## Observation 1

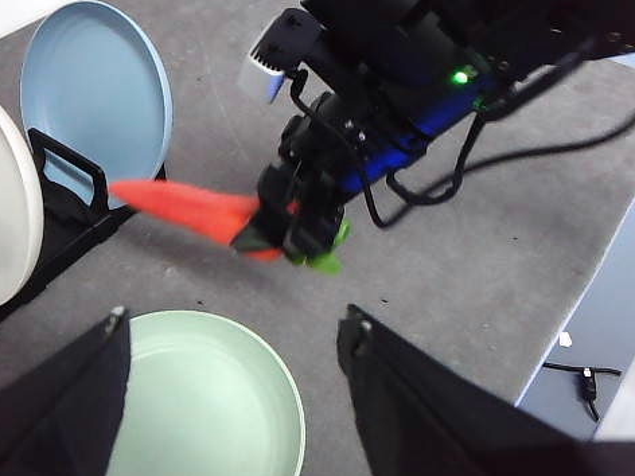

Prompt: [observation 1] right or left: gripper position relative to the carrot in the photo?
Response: right

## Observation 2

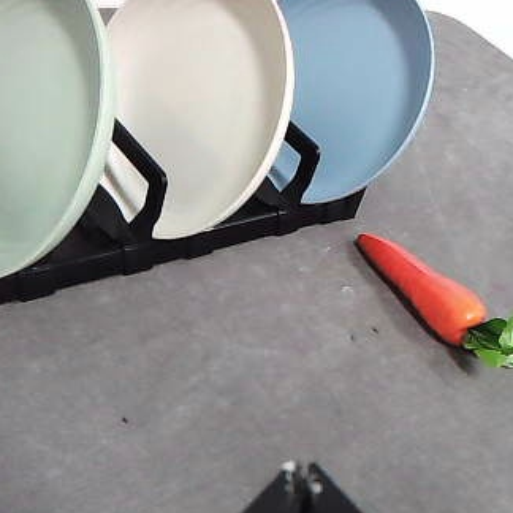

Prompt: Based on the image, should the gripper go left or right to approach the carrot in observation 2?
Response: right

